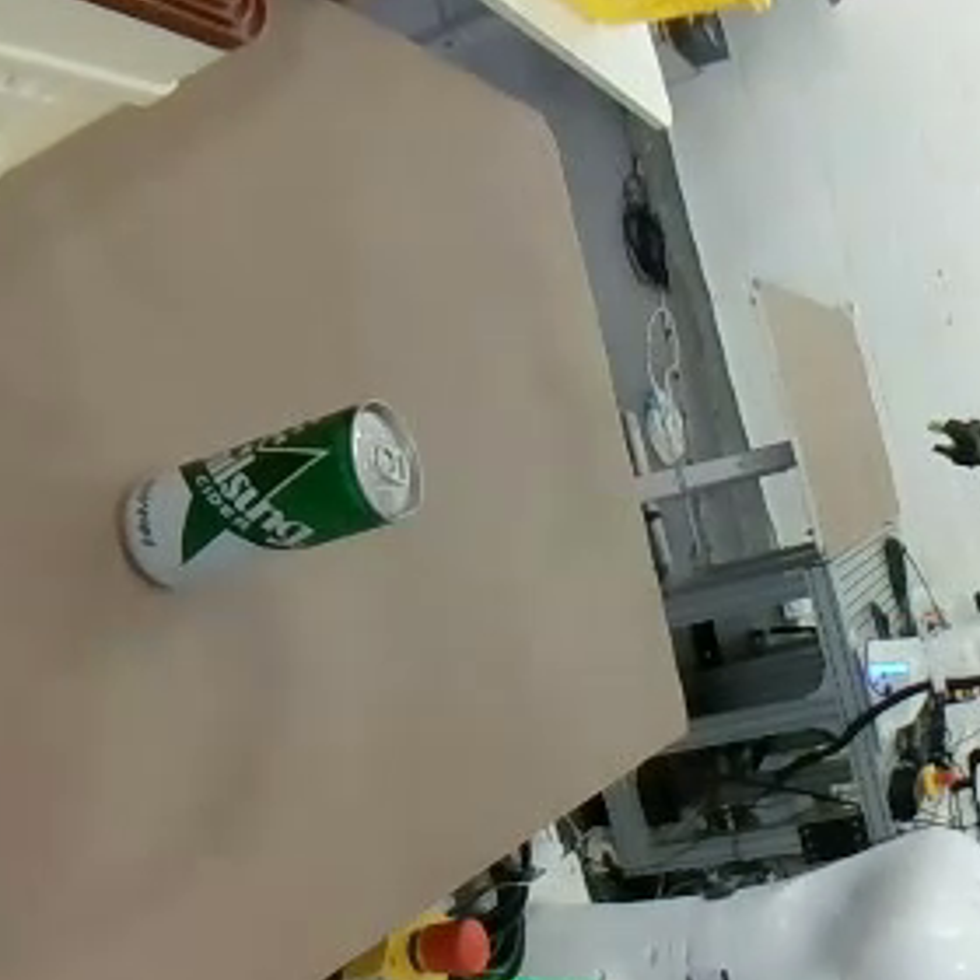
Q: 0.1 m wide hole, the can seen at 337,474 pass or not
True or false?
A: True.
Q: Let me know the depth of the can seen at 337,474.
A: Approximately 49.1 cm.
